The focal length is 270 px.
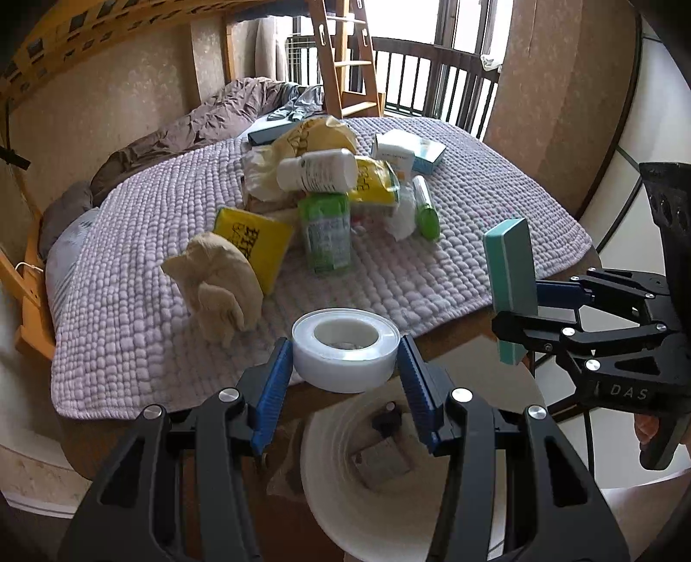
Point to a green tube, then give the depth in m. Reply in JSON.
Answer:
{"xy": [426, 207], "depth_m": 0.218}

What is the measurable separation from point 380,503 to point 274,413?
0.401 meters

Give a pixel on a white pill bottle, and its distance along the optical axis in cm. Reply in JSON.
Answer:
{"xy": [317, 169], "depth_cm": 16.5}

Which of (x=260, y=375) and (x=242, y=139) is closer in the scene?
(x=260, y=375)

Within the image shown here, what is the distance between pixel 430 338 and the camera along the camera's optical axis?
0.187m

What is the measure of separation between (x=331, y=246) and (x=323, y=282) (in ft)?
0.096

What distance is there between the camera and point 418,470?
0.370 metres

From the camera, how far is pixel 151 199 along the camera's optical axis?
0.286 metres

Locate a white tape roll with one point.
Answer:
[345,348]

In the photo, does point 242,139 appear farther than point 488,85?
No

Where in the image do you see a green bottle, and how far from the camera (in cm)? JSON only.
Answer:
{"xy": [326, 235], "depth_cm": 19.0}

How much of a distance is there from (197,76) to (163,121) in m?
0.496

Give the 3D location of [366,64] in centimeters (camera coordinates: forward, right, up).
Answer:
(113.3, 13.4, 125.1)

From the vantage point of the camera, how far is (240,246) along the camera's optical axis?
0.189 metres

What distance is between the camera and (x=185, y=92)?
163.3cm

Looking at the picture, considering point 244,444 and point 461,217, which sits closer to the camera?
point 244,444

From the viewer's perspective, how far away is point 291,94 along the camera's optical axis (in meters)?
1.572

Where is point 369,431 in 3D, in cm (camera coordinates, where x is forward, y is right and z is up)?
(41.2, 4.5, -25.7)

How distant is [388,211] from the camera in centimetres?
20.5

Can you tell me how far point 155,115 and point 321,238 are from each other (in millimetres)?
2511

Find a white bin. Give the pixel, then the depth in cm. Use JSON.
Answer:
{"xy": [328, 496], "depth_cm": 18.7}

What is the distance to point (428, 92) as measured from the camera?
1621 mm
